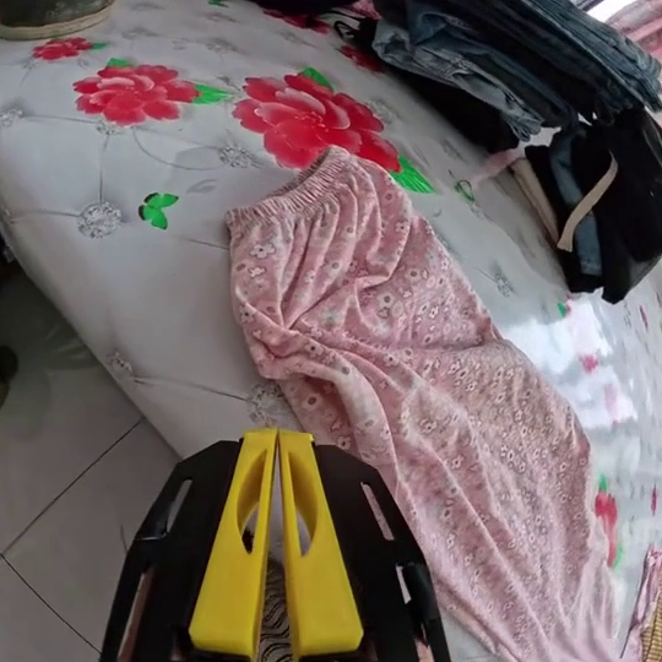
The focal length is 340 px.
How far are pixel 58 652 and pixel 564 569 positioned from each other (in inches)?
56.06

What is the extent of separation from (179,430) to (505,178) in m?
0.74

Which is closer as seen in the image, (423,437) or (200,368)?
(200,368)

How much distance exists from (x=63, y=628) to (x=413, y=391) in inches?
50.38

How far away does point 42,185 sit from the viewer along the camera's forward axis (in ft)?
0.78

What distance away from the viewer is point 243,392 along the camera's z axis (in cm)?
24.9

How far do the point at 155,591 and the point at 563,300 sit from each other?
0.74 metres

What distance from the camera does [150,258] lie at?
0.26 m

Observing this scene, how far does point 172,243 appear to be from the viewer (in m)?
0.27

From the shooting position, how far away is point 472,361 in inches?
14.25

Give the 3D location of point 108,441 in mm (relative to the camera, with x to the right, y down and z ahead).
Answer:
(-709, 317, 907)

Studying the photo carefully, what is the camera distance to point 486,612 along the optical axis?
0.28m

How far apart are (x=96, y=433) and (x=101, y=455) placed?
0.07 m

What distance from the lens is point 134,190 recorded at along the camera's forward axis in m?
0.27

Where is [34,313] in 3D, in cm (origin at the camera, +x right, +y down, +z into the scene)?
(-99.6, -13.6, 92.7)

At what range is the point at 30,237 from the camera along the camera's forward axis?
23.4 centimetres

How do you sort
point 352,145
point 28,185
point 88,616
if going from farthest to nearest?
point 88,616, point 352,145, point 28,185

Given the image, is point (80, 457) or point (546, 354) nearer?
point (546, 354)

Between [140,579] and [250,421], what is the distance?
194 millimetres

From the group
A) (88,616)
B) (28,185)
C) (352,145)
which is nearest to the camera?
(28,185)

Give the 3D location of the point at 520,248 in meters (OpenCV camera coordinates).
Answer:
(0.325, -0.158, 0.563)

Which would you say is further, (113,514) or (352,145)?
(113,514)

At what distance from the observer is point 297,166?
0.37 metres
